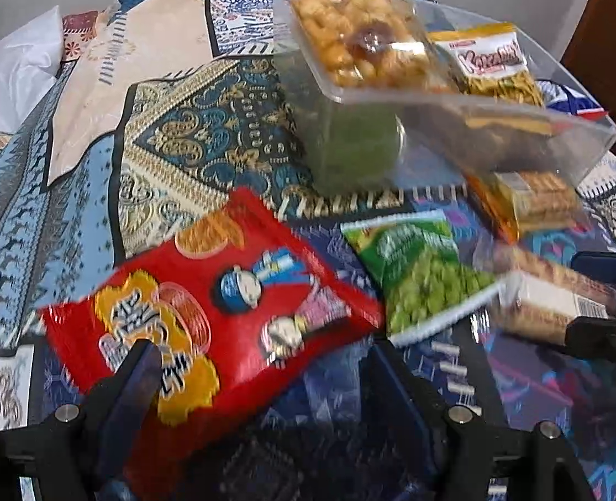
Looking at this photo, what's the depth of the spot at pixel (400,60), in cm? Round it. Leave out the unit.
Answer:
12
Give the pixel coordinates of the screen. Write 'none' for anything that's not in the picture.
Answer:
none
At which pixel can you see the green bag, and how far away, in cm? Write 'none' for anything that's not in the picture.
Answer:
(425,276), 13 cm
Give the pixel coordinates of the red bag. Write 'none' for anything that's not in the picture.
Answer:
(210,309)
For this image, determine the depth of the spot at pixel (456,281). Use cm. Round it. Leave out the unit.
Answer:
13
